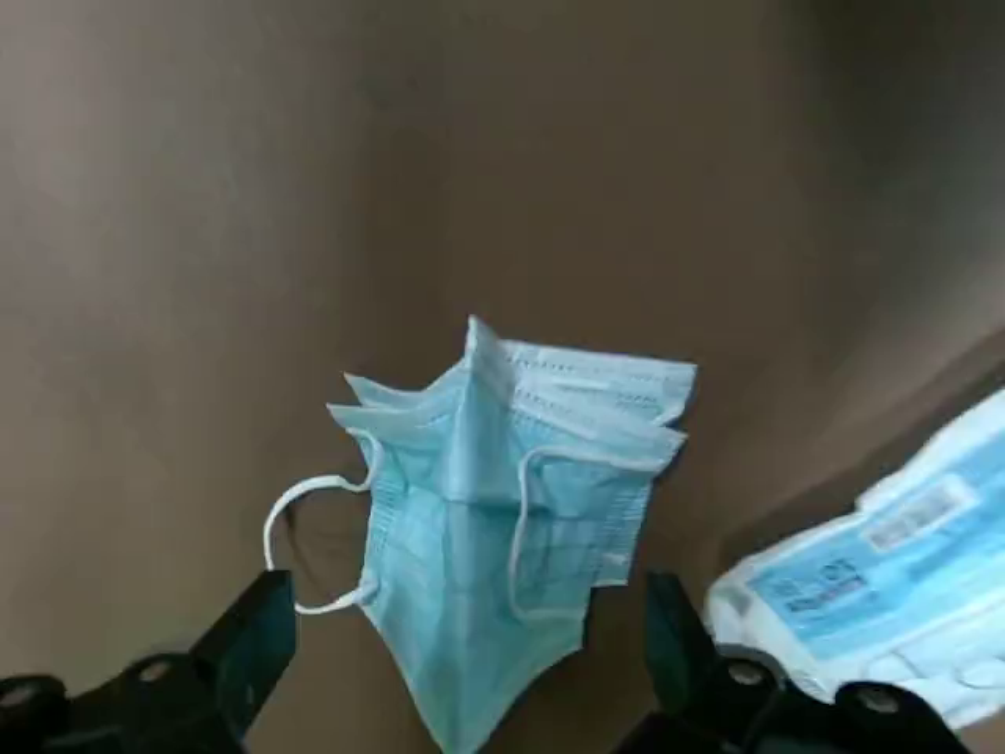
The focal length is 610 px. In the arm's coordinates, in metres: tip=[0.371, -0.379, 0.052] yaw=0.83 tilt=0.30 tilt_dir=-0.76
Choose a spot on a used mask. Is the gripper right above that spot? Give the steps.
Used mask: pixel (498, 498)
Where the gripper would land: (481, 498)
Offset right in the image: about 0.006 m
Offset up in the image: about -0.002 m
Image right, in the arm's axes = (cos(yaw), sin(yaw)) = (cos(0.83), sin(0.83)) = (0.675, 0.738)
Image up, in the arm's axes = (-sin(yaw), cos(yaw)) = (-0.738, 0.675)
Move = offset right * image right + offset up * image up = 0.006 * (0.675, 0.738) + (-0.002) * (-0.738, 0.675) = (0.006, 0.003) m
Target = tip + move = (0.371, -0.379) + (0.006, 0.003) = (0.377, -0.376) m
Length of the move = sqrt(0.006^2 + 0.003^2) = 0.007 m
Lined up (within 0.02 m)? 0.007 < 0.02, so yes
